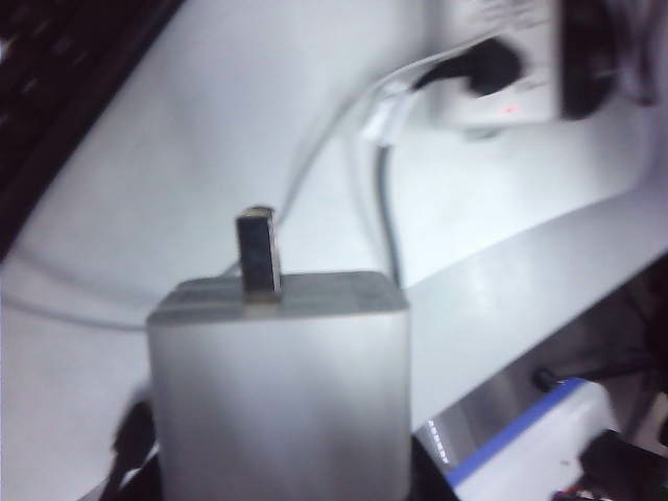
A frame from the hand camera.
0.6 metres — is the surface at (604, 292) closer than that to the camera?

Yes

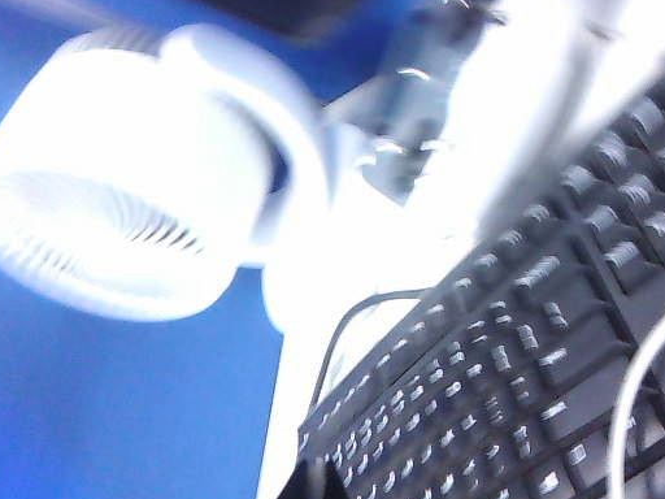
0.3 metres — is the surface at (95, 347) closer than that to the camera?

No

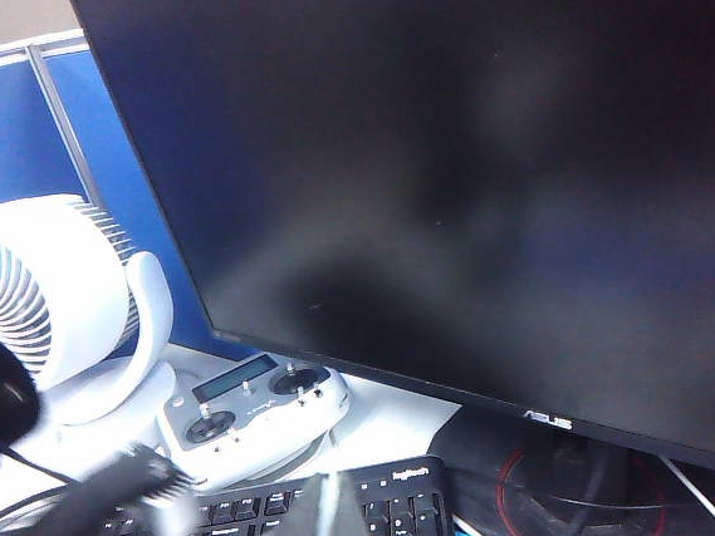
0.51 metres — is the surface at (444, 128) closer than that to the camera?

Yes

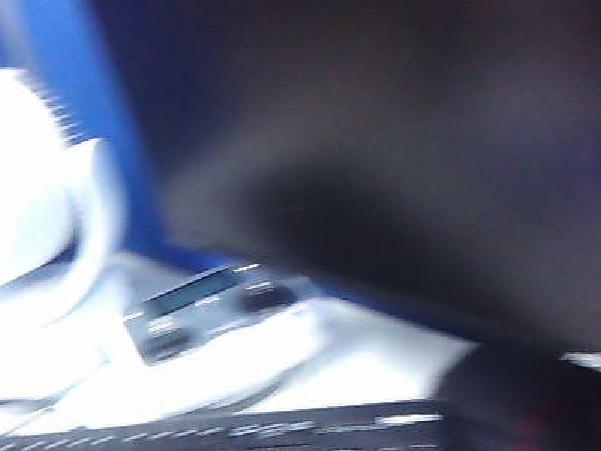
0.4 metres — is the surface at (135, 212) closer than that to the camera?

No

